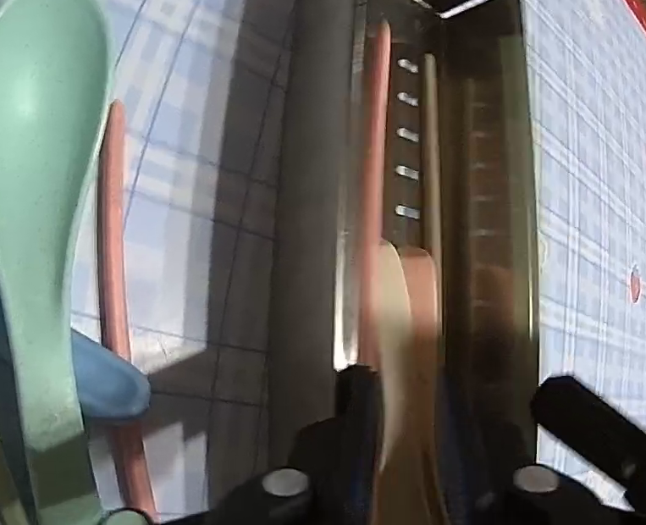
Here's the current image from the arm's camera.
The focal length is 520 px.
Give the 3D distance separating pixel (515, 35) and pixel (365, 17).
Around 95 mm.
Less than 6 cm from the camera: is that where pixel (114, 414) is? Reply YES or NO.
NO
